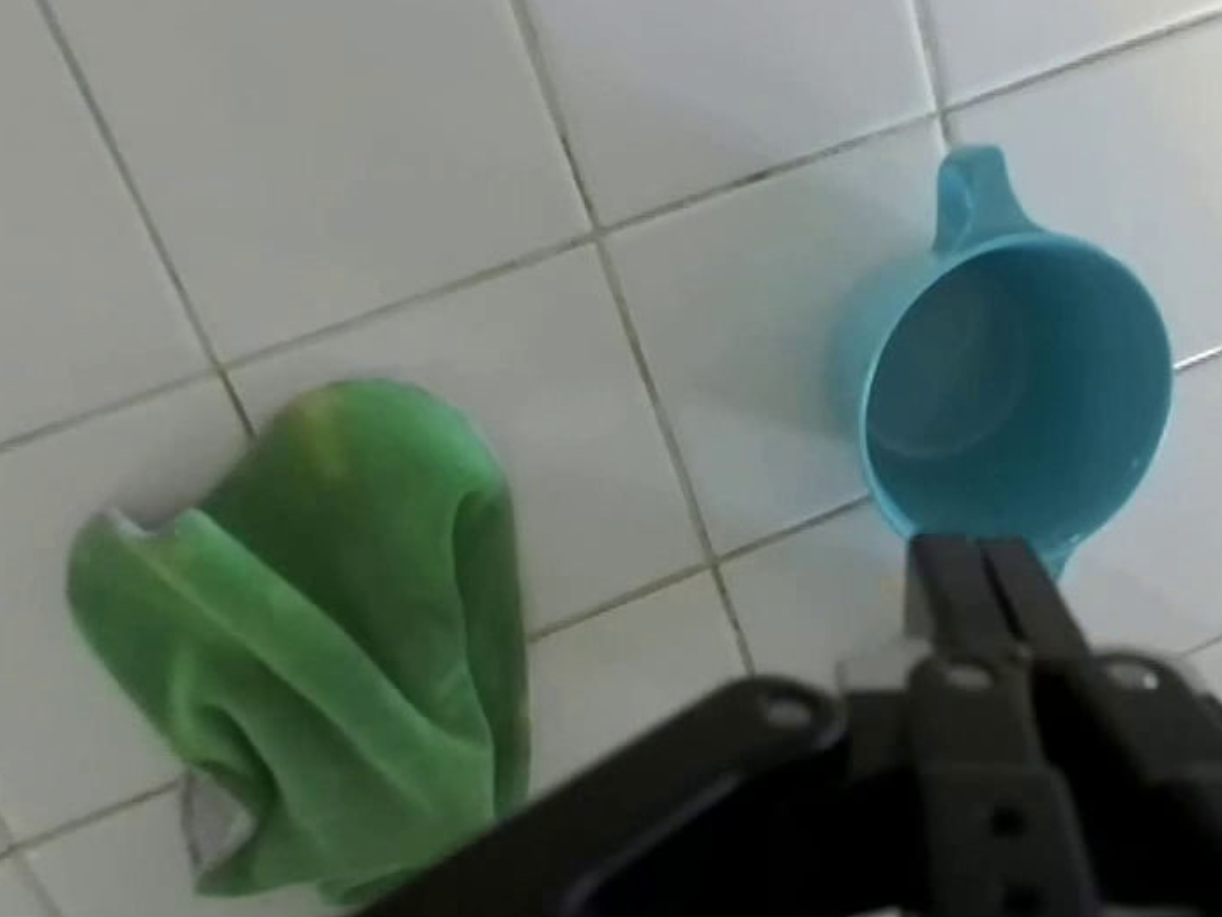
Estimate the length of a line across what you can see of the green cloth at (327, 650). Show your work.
True size ~ 11.2 cm
Opposite edges: (157, 729), (517, 563)
Apparent size = sqrt((517 - 157)**2 + (729 - 563)**2) = 396 px
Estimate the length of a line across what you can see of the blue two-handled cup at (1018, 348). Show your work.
True size ~ 10.3 cm
Opposite edges: (877, 502), (1107, 253)
Apparent size = sqrt((1107 - 877)**2 + (502 - 253)**2) = 339 px
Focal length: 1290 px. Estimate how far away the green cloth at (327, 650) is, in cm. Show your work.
Distance from the camera = focal length * true size / apparent size = 1290 * 11.2 / 396 = 36.5 cm
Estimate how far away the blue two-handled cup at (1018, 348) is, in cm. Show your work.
Distance from the camera = focal length * true size / apparent size = 1290 * 10.3 / 339 = 39.2 cm
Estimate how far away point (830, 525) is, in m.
0.426
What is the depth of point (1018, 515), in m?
0.392
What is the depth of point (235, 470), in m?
0.361
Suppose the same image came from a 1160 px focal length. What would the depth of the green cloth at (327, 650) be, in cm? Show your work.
Distance from the camera = focal length * true size / apparent size = 1160 * 11.2 / 396 = 32.8 cm
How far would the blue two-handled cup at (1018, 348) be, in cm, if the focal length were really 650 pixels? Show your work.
Distance from the camera = focal length * true size / apparent size = 650 * 10.3 / 339 = 19.7 cm
